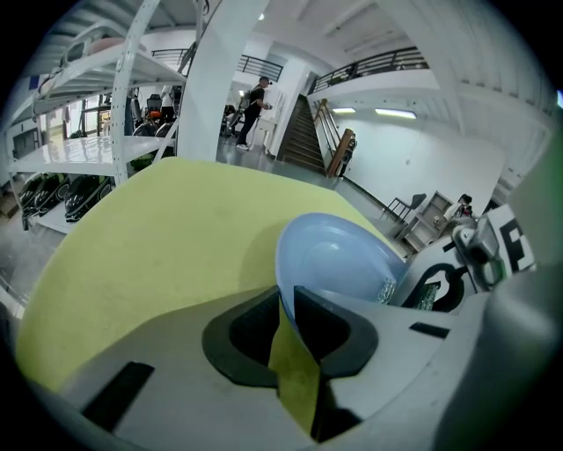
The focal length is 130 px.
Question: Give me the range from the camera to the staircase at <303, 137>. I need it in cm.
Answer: The depth is 331.2 cm.

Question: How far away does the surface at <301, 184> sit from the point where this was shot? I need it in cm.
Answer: Approximately 43.7 cm.

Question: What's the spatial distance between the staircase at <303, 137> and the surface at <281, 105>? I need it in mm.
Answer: approx 1108 mm

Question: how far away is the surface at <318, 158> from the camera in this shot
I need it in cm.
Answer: Somewhere near 335.3 cm.

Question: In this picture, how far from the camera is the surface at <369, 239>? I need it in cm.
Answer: Around 20.8 cm.

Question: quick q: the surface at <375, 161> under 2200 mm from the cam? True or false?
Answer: False.

